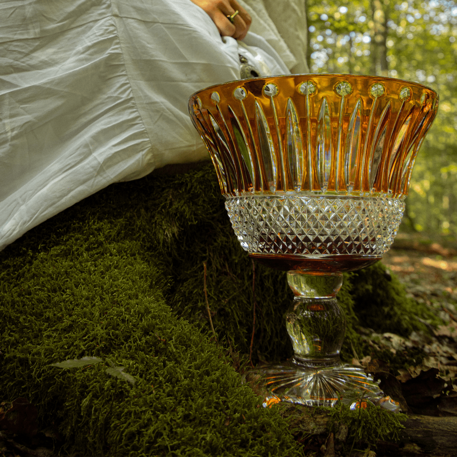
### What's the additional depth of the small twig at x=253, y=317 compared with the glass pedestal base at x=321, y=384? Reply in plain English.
Subtracting the depth of the glass pedestal base at x=321, y=384 from that of the small twig at x=253, y=317 gives 7.1 cm.

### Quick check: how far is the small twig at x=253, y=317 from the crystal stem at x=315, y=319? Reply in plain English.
Taking depth into account, the small twig at x=253, y=317 and the crystal stem at x=315, y=319 are 7.9 cm apart.

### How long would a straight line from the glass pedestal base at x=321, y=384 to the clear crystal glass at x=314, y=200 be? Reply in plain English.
Taking depth into account, the glass pedestal base at x=321, y=384 and the clear crystal glass at x=314, y=200 are 11.3 cm apart.

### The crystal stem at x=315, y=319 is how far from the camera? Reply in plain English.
The range from the camera to the crystal stem at x=315, y=319 is 36.0 cm.

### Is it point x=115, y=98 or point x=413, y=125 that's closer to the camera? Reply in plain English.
Point x=115, y=98 and point x=413, y=125 differ in depth, and the closer of them is point x=413, y=125.

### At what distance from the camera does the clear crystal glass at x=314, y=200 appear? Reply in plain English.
Seen from the camera, the clear crystal glass at x=314, y=200 lies at a depth of 34.2 cm.

